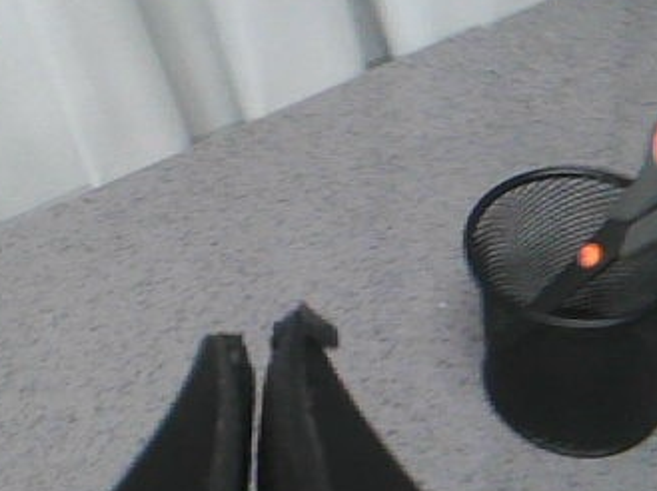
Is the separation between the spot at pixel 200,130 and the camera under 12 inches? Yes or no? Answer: No.
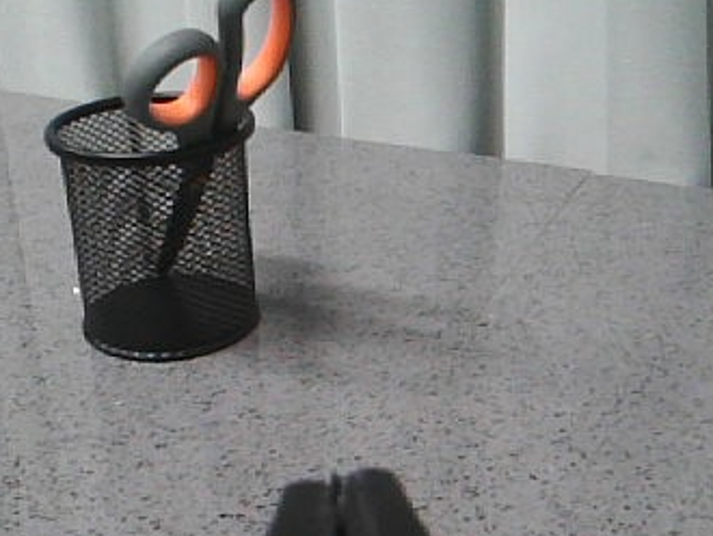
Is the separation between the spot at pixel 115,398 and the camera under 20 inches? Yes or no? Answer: Yes.
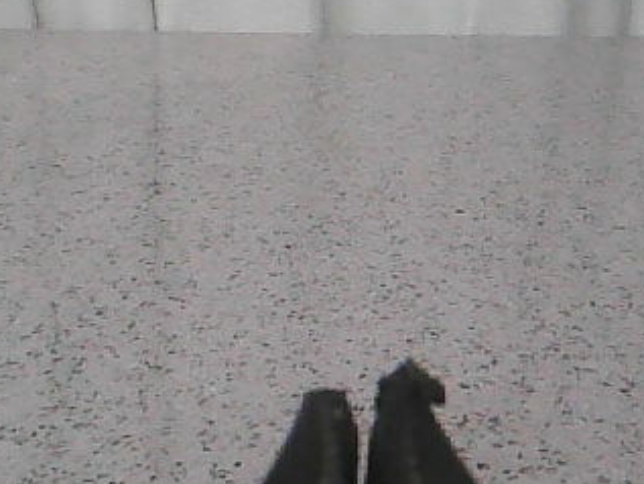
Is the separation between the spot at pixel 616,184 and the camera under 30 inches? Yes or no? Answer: Yes.
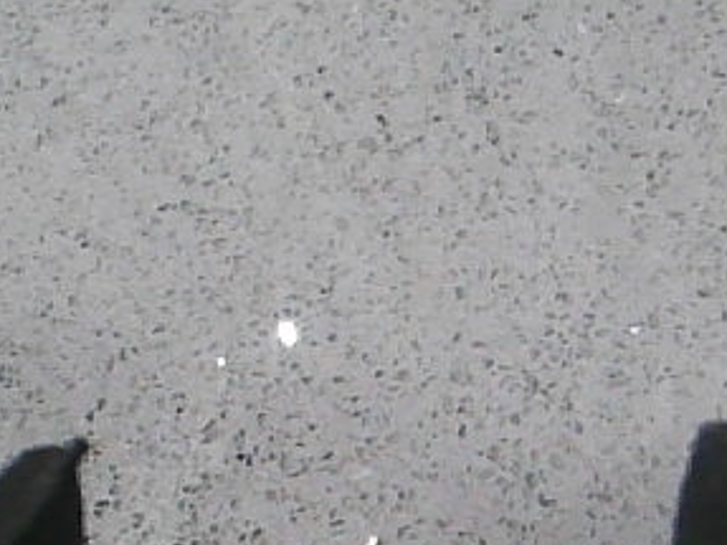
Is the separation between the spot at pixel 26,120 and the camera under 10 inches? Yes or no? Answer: No.
